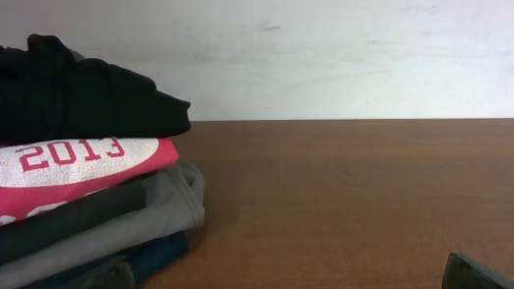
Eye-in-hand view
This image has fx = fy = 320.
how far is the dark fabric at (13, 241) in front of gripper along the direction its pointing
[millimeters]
The dark fabric at (13, 241) is 117mm ahead.
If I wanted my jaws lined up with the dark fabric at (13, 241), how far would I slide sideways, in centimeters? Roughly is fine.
It comes to 21cm left.
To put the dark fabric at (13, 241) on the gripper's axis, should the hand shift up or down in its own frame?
Go down.
